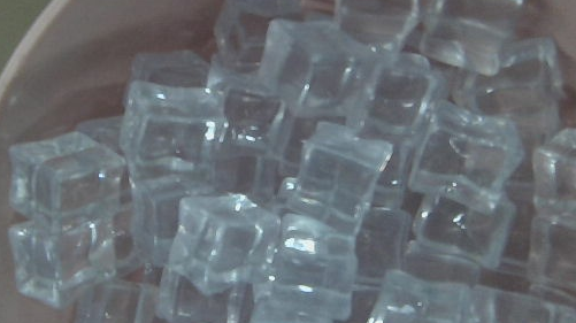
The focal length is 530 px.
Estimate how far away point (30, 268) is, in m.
0.153
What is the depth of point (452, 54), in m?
0.152
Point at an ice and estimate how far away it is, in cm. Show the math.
Pixel: (476, 8)
Edge pixels: (431, 1), (518, 27)
Size in the image = sqrt((518 - 431)**2 + (27 - 1)**2) = 91 px
Real size ~ 2.4 cm
Distance from the camera = focal length * real size / size in the image = 530 * 2.4 / 91 = 14.0 cm
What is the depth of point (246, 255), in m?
0.151
